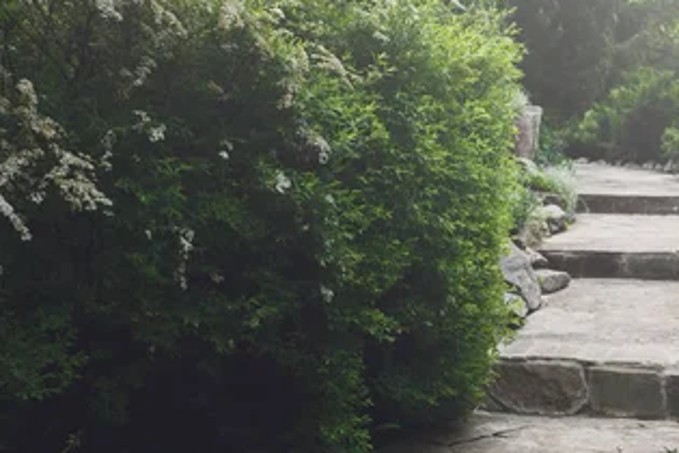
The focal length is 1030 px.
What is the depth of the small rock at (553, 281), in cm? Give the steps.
Opposite edges: (536, 279), (571, 279)
Actual size ≈ 27.5 cm
Apparent size = 571 − 536 = 35 px
Distance = focal length × actual size / apparent size = 1030 × 27.5 / 35 = 809.3 cm
